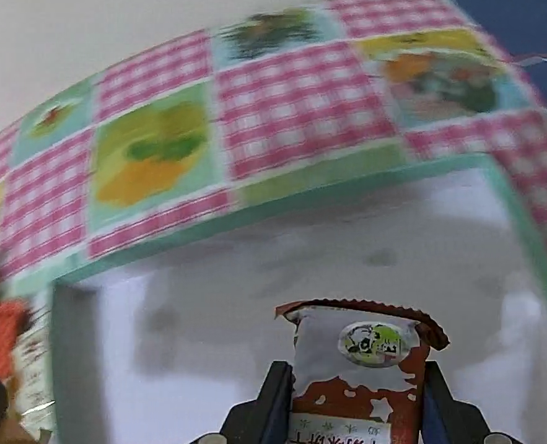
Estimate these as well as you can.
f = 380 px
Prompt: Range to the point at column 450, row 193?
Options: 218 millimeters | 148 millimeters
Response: 218 millimeters

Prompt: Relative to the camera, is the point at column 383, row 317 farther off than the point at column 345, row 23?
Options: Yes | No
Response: No

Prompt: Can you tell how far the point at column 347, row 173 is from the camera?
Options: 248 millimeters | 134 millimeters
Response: 248 millimeters

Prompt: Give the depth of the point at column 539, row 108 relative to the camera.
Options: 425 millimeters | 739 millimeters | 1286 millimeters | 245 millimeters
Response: 245 millimeters

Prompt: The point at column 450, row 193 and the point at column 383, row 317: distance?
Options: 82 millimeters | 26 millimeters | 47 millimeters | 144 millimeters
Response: 144 millimeters

